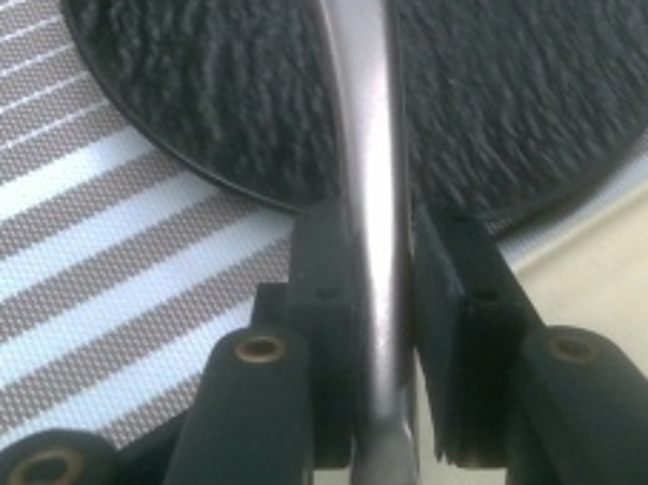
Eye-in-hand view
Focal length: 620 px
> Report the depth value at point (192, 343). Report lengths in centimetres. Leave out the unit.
17.4
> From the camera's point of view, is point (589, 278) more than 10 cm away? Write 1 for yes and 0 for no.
1
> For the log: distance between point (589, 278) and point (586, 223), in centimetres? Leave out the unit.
1.7
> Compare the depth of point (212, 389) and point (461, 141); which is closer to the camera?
point (212, 389)
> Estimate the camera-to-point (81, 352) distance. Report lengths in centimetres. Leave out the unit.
17.1
